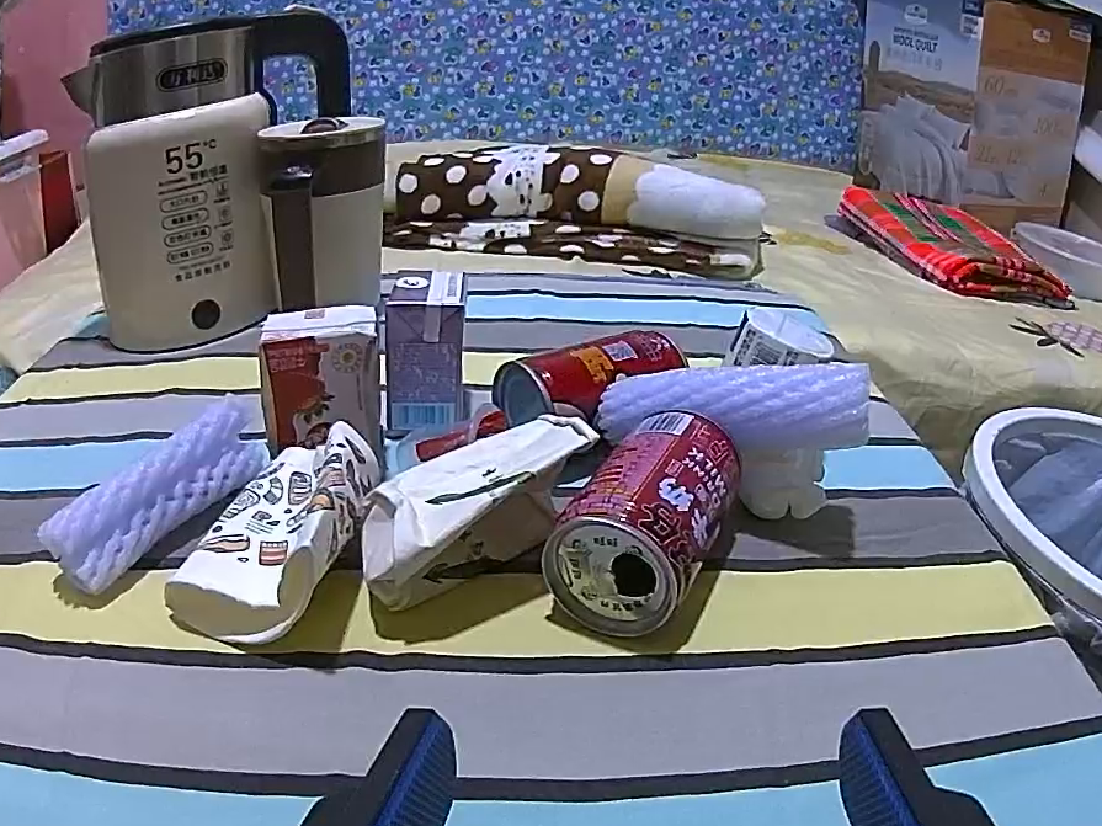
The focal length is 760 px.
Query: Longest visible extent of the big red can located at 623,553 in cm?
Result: 9.0 cm
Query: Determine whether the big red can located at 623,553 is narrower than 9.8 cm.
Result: yes
